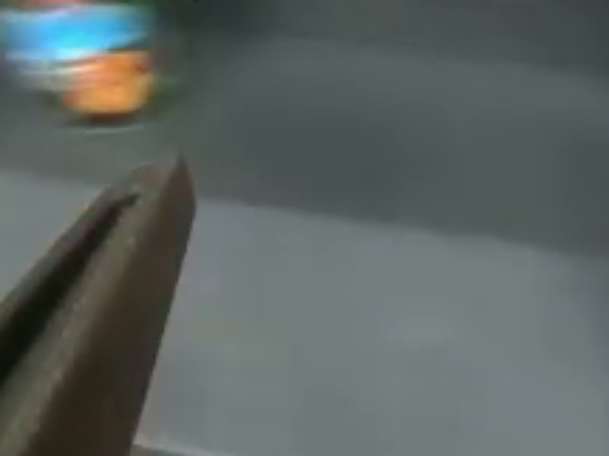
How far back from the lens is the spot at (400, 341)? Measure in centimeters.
That's 39.8 centimeters.
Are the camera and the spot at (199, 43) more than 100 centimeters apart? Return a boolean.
False
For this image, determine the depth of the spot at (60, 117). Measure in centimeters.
It's about 55.5 centimeters away.
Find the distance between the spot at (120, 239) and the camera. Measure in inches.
About 4.3 inches.
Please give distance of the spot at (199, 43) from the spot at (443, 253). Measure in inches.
approx 9.3 inches
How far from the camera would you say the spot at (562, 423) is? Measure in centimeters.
I'd say 35.4 centimeters.
